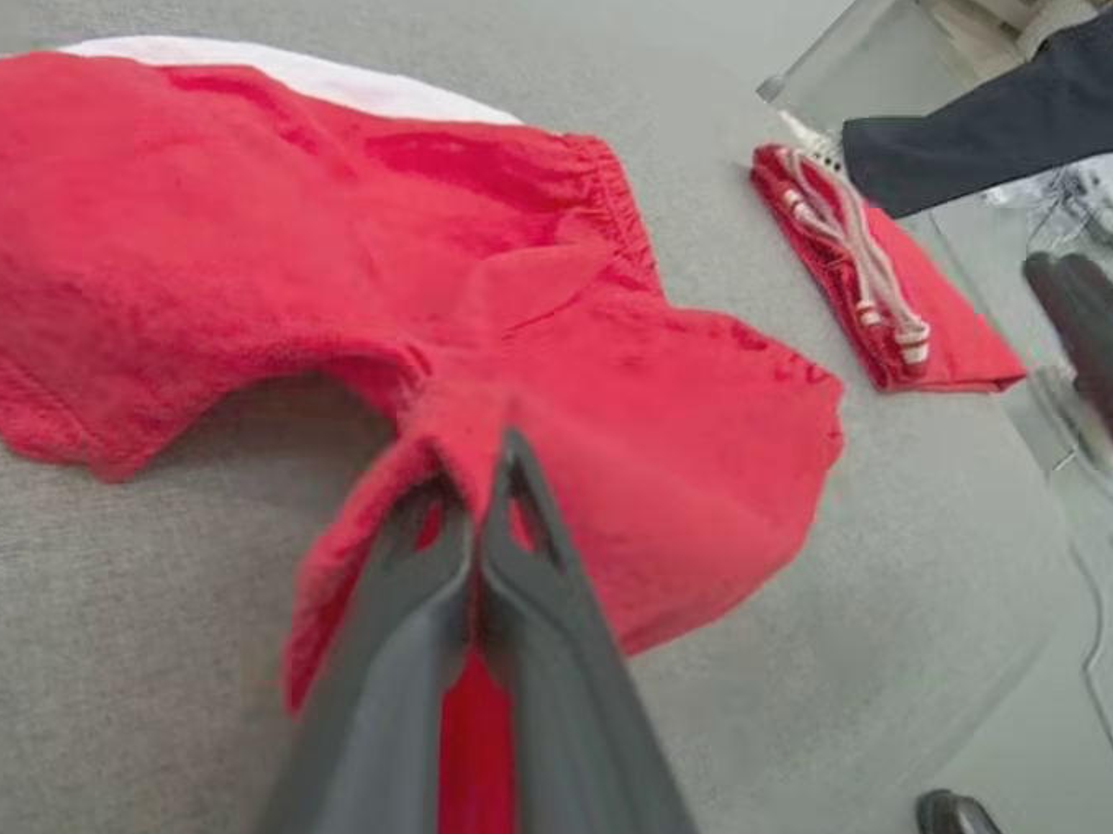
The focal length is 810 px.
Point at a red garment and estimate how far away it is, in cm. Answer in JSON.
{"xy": [897, 294], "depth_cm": 45.2}
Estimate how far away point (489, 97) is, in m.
0.392
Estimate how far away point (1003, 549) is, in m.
0.437
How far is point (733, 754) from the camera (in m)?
0.269
